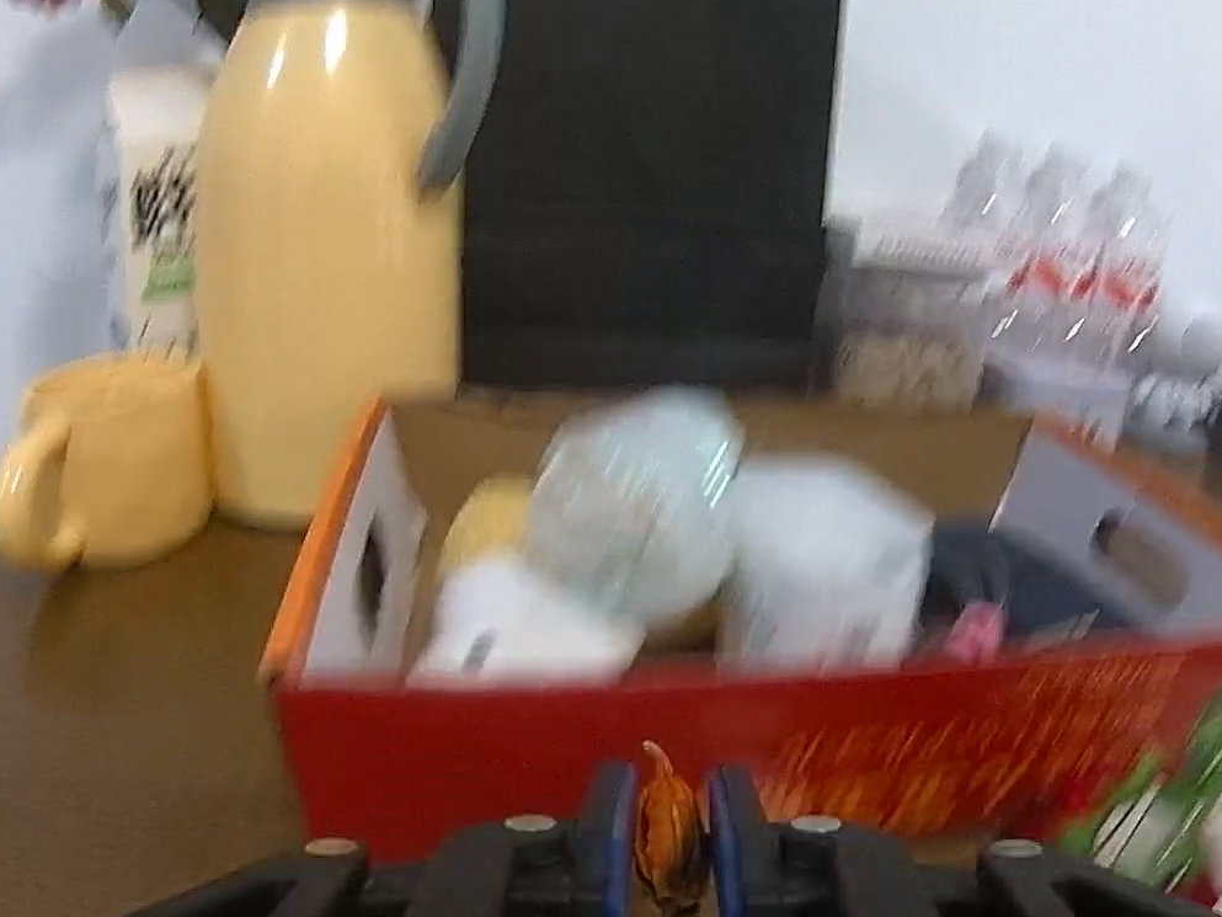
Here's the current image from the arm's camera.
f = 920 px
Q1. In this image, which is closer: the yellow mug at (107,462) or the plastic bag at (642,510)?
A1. The plastic bag is nearer the lens.

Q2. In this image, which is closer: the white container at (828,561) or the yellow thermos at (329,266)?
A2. The white container is nearer the lens.

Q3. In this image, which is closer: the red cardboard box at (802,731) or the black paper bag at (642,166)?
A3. The red cardboard box is nearer the lens.

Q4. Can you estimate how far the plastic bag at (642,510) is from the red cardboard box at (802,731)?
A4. Approximately 76 millimetres.

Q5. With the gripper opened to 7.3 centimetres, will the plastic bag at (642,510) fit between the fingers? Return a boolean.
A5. True

